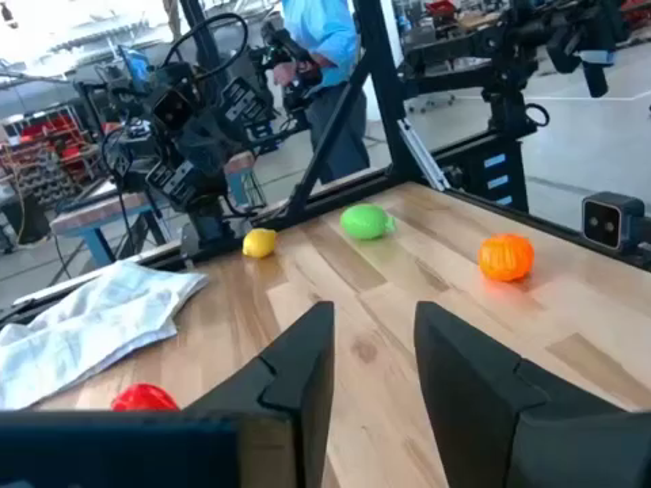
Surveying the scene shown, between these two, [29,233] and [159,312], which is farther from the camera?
[29,233]

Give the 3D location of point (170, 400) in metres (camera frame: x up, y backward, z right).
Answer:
(-0.128, -0.360, -0.126)

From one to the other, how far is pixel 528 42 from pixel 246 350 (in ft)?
2.24

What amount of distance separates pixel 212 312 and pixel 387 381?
0.28 metres

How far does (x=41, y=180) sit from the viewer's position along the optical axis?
4225 millimetres

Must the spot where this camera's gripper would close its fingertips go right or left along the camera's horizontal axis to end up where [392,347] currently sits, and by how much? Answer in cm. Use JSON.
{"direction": "right", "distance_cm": 4.6}

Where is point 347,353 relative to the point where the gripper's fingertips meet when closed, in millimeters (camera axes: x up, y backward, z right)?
(-80, -293, 6)

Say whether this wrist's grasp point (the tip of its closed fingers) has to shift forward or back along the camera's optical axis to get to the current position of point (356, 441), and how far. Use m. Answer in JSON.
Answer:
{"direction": "forward", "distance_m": 0.201}

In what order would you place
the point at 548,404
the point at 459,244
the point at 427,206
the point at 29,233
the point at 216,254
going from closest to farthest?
the point at 548,404, the point at 459,244, the point at 427,206, the point at 216,254, the point at 29,233

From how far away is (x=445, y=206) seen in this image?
641 millimetres

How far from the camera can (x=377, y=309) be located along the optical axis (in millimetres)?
448

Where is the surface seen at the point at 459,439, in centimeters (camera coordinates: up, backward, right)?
(-3.5, -7.7, 2.4)

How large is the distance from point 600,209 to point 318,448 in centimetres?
42.8

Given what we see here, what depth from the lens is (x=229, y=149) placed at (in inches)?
22.93

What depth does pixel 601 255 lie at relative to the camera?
16.42 inches

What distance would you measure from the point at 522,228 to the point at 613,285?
0.15 meters

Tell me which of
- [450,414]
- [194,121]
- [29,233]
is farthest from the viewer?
[29,233]

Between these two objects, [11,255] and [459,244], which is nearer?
[459,244]

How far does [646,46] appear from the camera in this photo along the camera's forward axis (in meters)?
4.59

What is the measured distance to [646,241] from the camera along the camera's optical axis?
1.319 ft

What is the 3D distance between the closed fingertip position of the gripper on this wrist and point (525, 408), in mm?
52

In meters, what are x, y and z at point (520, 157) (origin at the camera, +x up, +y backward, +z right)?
(0.169, -0.846, 0.382)

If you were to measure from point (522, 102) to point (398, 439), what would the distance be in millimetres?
720

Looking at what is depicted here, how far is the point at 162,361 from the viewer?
0.49 meters

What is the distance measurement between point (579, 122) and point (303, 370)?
3.70 metres

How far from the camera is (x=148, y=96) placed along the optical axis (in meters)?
0.56

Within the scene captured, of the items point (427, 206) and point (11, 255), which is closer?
point (427, 206)
